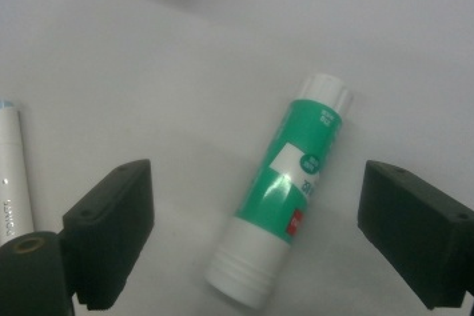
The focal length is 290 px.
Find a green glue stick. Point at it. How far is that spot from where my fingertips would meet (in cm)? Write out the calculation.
Where the fingertips would meet: at (252, 178), depth ≈ 11.2 cm
Green glue stick: at (250, 255), depth ≈ 10.4 cm
Forward = object depth - fingertip depth = 10.4 - 11.2 = -0.8 cm
Right of the fingertips ≈ -0.1 cm
Down from the fingertips ≈ 2.7 cm
Total distance = √(forward² + right² + down²) = √((-0.8)² + (-0.1)² + 2.7²) = 2.8 cm
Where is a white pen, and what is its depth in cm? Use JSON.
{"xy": [12, 190], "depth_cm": 13.6}
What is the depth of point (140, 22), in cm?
17.4
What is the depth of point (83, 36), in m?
0.175
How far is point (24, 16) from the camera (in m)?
0.185
